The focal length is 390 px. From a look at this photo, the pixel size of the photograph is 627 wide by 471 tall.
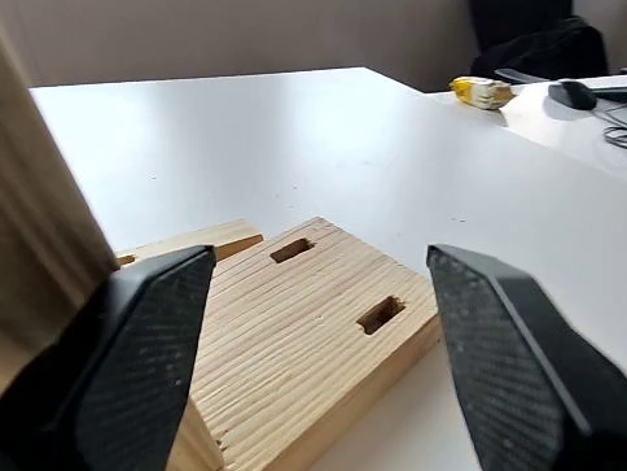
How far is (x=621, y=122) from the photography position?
611 millimetres

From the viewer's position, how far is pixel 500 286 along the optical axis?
70mm

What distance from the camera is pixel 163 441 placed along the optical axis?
7.9 centimetres

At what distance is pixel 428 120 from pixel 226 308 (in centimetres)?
48.9

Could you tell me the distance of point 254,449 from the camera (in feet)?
0.563

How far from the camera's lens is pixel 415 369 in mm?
236

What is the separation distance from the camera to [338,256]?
27.9 centimetres

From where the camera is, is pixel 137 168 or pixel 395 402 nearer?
pixel 395 402

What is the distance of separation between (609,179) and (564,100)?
1.046ft

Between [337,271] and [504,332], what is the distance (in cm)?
20.1

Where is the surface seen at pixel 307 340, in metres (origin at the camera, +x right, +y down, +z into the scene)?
(-0.003, 0.059, 0.220)

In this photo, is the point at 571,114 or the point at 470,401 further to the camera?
the point at 571,114

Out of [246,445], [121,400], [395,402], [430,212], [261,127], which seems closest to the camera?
[121,400]

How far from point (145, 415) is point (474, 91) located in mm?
719

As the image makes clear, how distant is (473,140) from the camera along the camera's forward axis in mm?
540

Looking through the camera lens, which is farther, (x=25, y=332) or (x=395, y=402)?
(x=395, y=402)

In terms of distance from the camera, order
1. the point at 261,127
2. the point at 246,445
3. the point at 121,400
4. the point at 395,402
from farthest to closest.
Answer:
the point at 261,127 → the point at 395,402 → the point at 246,445 → the point at 121,400

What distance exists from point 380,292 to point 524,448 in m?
0.189

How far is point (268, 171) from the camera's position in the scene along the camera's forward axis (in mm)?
454

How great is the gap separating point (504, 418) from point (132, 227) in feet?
1.161

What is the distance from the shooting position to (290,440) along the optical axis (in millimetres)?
174

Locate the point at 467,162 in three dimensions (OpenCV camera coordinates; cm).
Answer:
(19.2, -9.1, 48.2)

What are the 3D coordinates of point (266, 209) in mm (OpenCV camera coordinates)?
(-46, -25, 387)
